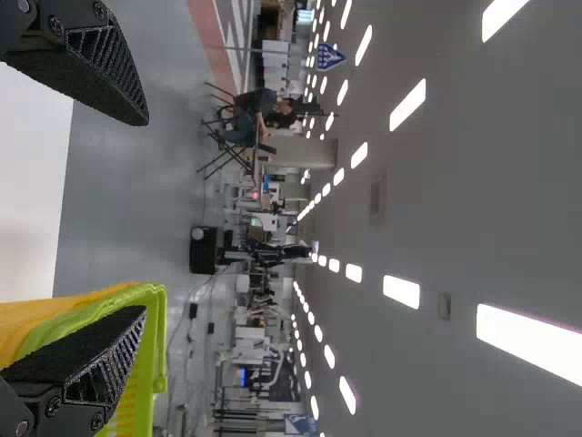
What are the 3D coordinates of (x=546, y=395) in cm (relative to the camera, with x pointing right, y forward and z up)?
(156.3, 216.2, -110.3)

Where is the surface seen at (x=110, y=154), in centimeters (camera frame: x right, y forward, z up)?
(-112.1, 221.4, 37.9)

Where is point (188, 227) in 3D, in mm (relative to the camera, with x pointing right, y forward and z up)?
(-1219, 4287, -145)

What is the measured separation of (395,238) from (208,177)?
8.899 feet

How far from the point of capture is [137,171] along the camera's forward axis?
8.751 ft

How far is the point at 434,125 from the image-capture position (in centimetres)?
394.5

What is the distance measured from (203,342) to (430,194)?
402.7cm

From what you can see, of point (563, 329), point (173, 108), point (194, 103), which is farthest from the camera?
point (194, 103)

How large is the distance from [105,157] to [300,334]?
821.1cm

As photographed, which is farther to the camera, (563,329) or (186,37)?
(186,37)

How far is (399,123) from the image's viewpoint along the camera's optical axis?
4.93 metres

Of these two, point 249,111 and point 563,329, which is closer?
point 563,329

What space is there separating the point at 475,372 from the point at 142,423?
314.2cm

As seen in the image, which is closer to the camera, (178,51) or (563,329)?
(563,329)

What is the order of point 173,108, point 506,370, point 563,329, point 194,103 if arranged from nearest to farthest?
point 563,329 < point 506,370 < point 173,108 < point 194,103

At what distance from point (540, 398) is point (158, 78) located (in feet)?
11.84

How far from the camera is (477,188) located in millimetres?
3039

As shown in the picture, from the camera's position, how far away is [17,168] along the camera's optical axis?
48.7 centimetres

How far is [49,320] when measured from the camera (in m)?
0.25

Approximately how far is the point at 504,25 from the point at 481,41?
31.5cm

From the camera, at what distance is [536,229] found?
2330 mm

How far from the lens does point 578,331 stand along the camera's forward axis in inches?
76.03

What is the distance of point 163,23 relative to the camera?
3.04 metres
